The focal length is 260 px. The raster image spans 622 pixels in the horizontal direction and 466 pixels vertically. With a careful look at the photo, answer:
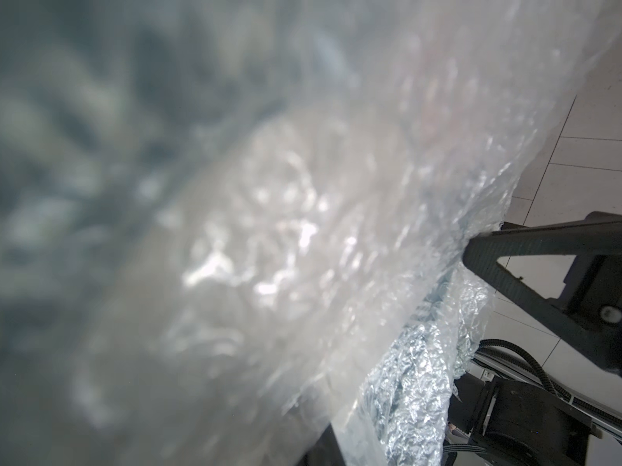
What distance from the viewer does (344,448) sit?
4.57 inches

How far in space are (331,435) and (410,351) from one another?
0.108 m

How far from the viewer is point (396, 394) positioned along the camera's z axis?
154mm

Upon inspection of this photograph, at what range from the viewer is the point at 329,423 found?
0.233ft

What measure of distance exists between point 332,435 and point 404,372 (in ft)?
0.352

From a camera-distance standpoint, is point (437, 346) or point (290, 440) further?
point (437, 346)

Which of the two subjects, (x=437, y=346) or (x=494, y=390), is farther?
(x=494, y=390)

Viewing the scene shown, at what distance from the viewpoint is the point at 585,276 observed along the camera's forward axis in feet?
0.445

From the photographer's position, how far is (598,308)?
0.133 metres

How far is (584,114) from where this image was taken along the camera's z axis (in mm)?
369

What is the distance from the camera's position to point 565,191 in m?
0.414

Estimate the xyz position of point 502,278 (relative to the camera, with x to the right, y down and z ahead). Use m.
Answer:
(0.107, 0.024, 0.147)

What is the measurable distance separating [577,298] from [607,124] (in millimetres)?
388

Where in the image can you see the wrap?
(303, 210)

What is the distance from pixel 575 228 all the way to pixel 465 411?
0.280m

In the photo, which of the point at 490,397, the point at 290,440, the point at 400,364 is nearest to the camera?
the point at 290,440

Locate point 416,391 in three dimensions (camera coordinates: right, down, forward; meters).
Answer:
(0.065, 0.092, 0.162)

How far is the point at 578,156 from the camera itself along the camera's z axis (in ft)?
1.281
